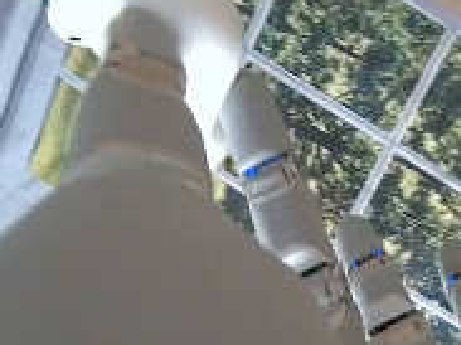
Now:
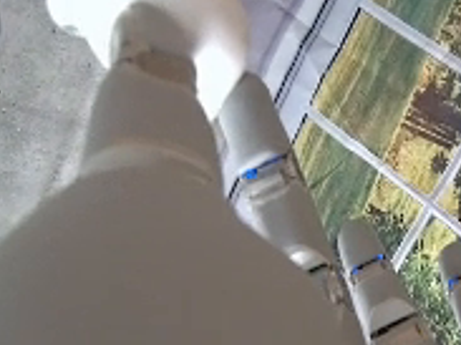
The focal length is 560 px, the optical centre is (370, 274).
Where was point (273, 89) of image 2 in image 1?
[17, 50]
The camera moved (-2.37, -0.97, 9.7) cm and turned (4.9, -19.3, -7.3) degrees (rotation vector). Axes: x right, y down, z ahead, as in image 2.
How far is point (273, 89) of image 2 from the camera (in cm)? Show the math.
In image 1: (17, 50)
Lens distortion: small, but non-square pixels can throw off triangulation
Depth by eye ≈ 70.4 cm
